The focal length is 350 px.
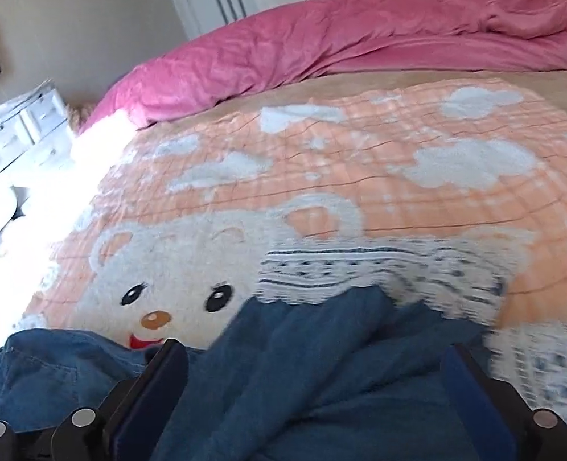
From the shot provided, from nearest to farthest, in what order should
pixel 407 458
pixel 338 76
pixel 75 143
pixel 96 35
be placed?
pixel 407 458
pixel 338 76
pixel 75 143
pixel 96 35

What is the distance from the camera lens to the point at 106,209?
0.546 meters

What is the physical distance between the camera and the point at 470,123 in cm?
38.7

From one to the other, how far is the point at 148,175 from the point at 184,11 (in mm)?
3258

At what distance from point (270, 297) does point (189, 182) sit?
1.014ft

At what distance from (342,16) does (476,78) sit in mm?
359

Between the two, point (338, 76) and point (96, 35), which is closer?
point (338, 76)

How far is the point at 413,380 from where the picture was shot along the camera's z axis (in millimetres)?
167

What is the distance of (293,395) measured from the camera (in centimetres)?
17.5

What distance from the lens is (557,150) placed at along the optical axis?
29.5cm

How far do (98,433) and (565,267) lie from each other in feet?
0.927

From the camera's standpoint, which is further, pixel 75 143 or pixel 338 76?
pixel 75 143

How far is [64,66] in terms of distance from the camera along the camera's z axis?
177.3 cm

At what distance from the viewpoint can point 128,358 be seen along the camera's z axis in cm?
23.6

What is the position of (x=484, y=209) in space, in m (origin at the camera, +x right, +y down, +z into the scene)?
(0.178, -0.021, 0.273)

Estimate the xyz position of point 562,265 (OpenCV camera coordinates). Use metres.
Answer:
(0.204, 0.023, 0.196)

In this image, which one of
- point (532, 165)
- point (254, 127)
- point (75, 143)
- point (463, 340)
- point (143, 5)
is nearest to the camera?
point (463, 340)

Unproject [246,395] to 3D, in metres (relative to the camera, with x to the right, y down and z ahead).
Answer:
(-0.023, 0.095, 0.186)

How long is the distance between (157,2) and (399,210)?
343.2 centimetres

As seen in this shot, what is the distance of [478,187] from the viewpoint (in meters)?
0.297

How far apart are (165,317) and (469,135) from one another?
392 mm

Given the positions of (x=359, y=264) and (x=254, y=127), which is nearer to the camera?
(x=359, y=264)

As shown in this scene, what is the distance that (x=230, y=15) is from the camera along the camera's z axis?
9.642 feet
